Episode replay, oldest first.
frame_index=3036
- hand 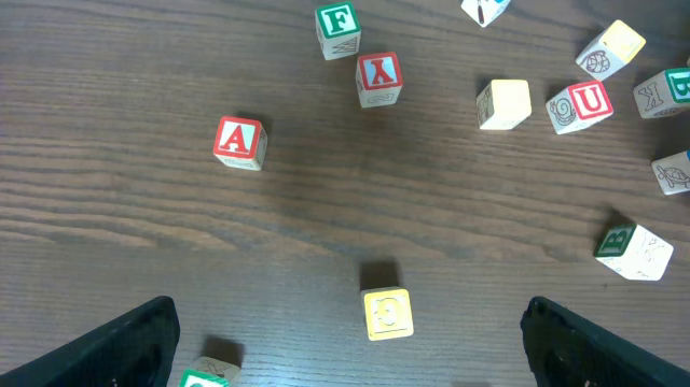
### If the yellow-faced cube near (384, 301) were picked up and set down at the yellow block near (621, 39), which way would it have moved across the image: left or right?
Right

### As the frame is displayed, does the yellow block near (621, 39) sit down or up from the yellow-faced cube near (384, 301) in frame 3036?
Up

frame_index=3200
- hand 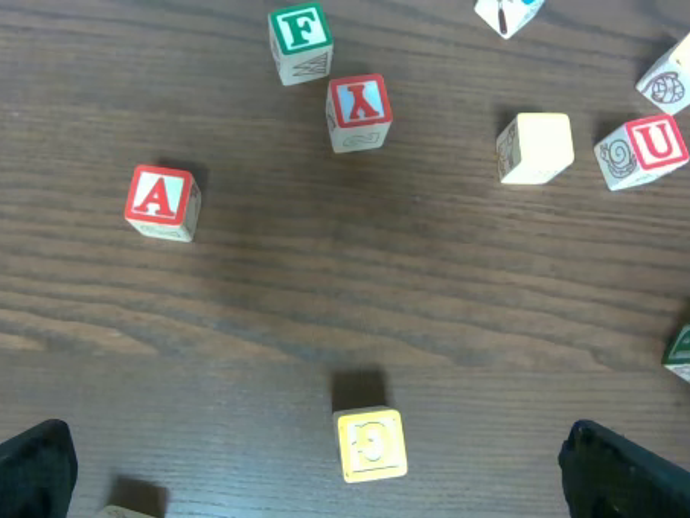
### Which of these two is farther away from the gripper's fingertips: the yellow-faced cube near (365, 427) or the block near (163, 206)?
The block

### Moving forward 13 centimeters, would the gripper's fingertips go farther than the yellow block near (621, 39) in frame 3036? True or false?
False

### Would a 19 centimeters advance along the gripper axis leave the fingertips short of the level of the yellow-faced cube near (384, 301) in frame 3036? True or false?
False

